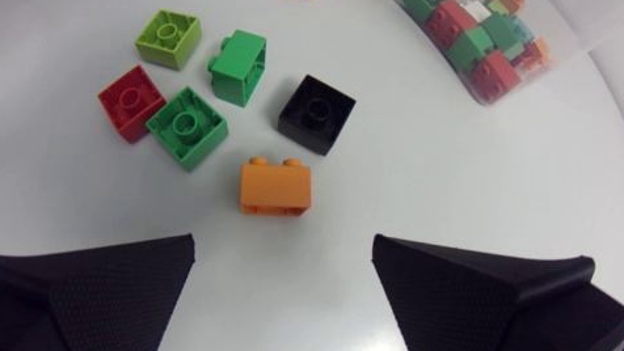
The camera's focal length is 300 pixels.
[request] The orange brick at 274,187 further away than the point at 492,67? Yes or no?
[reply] no
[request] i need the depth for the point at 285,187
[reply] roughly 13.1 centimeters
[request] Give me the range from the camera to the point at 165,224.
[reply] roughly 14.6 centimeters
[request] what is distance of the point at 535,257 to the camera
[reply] roughly 18.4 centimeters
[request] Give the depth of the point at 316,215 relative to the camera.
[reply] roughly 16.2 centimeters
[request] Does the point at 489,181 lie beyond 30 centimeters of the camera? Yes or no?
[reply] no
